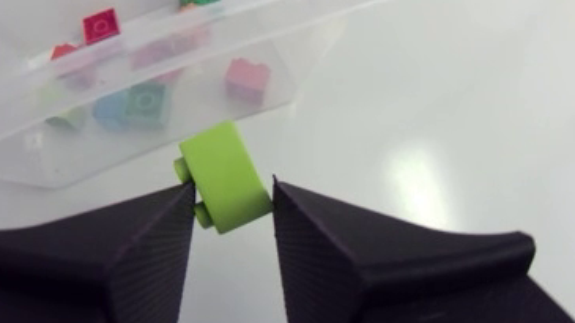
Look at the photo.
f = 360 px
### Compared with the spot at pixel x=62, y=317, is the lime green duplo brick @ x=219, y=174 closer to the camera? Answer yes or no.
no

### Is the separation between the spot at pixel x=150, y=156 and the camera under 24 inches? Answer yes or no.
yes

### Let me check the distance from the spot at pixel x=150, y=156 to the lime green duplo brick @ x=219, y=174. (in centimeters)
around 17.7 centimeters

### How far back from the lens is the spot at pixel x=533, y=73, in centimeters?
around 35.0 centimeters

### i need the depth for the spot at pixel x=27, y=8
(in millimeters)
around 216 millimeters

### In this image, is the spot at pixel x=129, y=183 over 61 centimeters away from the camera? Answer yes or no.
no

